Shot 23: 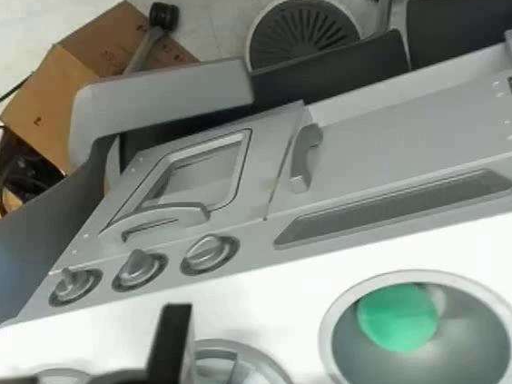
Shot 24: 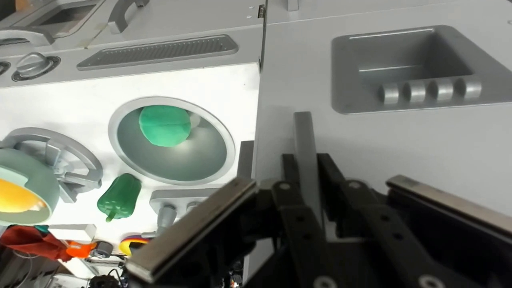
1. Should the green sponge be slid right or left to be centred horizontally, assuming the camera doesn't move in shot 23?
left
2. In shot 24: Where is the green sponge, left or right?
left
